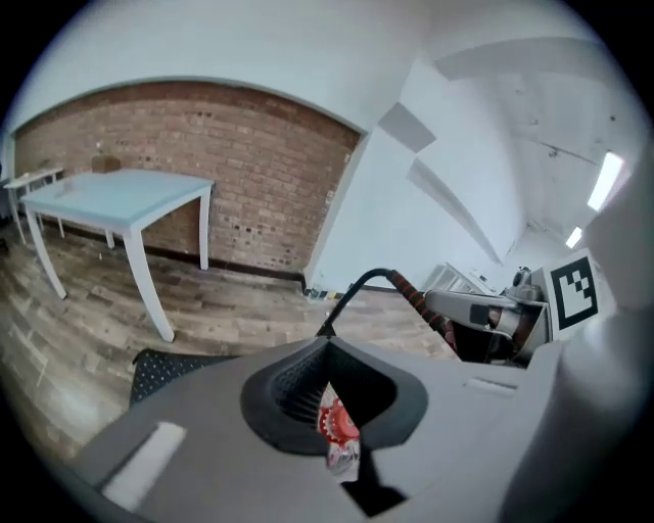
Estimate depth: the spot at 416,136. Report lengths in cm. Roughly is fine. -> 78 centimetres
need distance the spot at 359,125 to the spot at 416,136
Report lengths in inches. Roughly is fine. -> 16 inches
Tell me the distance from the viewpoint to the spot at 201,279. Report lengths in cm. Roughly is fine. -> 104 centimetres
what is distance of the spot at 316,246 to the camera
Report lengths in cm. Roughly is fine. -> 132 centimetres
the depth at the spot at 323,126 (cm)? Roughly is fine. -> 85 centimetres
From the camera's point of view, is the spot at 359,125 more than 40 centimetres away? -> yes
